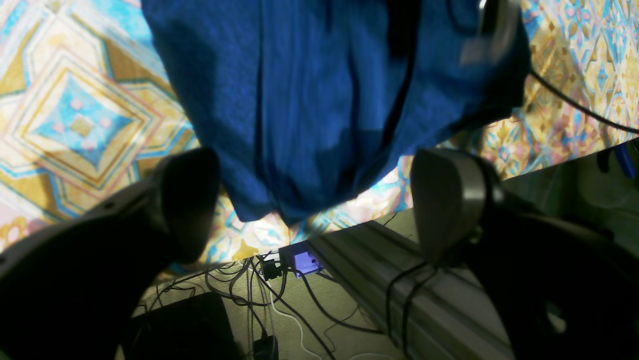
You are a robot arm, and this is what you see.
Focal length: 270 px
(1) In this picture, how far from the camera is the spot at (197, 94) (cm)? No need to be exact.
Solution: 13 centimetres
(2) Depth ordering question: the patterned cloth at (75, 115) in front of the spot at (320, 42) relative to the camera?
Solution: yep
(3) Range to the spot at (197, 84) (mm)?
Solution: 130 millimetres
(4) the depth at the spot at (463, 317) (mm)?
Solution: 172 millimetres
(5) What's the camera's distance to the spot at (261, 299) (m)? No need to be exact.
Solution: 1.01 metres
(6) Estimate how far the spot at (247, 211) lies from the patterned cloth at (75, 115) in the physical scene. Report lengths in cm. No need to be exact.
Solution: 9 centimetres
